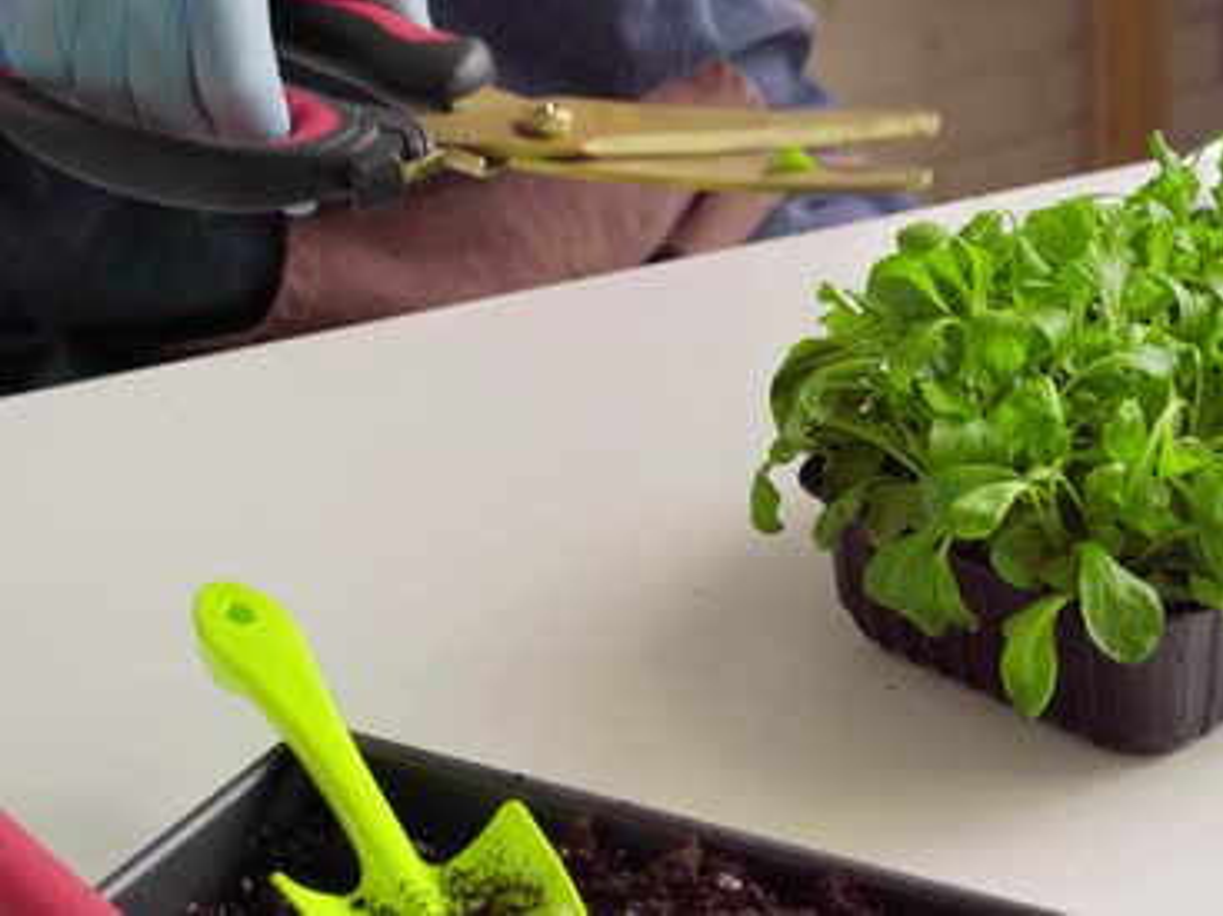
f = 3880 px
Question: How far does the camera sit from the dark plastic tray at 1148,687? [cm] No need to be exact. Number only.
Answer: 88

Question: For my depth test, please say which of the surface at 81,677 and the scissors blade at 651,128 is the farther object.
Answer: scissors blade at 651,128

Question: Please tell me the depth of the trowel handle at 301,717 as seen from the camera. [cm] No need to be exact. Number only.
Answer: 82

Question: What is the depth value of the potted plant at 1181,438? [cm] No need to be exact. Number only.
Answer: 88

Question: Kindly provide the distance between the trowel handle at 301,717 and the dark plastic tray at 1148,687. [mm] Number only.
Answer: 191

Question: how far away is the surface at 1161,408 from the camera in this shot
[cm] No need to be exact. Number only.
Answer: 87

